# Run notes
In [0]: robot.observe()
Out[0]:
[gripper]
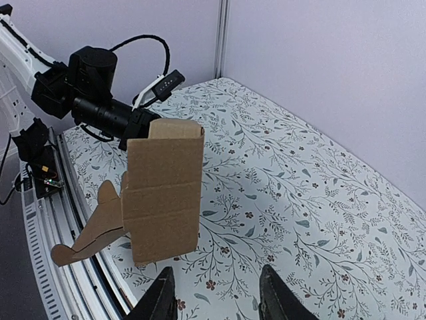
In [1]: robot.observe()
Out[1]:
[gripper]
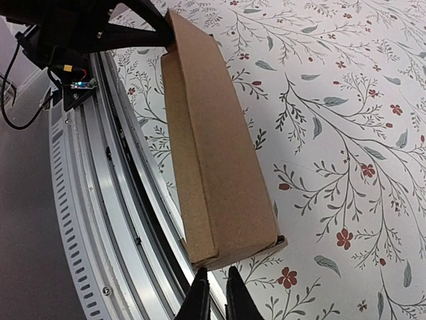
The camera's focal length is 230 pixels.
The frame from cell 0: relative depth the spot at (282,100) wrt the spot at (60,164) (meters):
0.27
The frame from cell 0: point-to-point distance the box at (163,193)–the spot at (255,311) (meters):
0.28
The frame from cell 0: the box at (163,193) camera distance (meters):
0.20
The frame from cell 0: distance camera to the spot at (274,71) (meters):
0.77
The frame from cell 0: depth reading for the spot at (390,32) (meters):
0.40
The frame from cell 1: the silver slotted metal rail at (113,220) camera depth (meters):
0.24
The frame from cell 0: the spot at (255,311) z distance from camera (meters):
0.32
